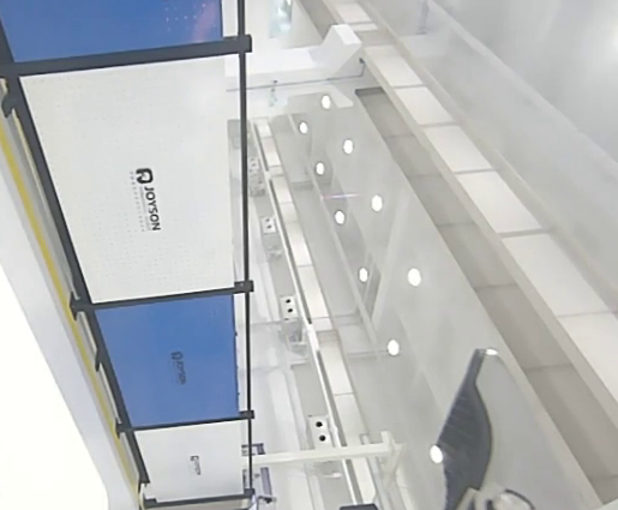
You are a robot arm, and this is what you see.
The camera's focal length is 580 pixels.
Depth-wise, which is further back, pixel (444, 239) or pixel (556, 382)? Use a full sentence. Measured from the camera, the farther of pixel (444, 239) and pixel (556, 382) is pixel (444, 239).
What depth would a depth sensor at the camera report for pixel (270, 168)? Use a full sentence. The distance from the camera to pixel (270, 168) is 681 cm.
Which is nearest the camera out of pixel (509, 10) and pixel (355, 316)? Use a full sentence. Looking at pixel (509, 10) and pixel (355, 316), what sits nearer the lens is pixel (509, 10).
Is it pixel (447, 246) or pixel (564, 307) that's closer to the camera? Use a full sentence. Between pixel (447, 246) and pixel (564, 307), the one more in the foreground is pixel (564, 307).
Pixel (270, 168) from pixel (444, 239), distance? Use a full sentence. A straight line from pixel (270, 168) to pixel (444, 239) would be 262 cm long.
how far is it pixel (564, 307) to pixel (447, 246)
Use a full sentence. The distance of pixel (564, 307) from pixel (447, 246) is about 130 cm.
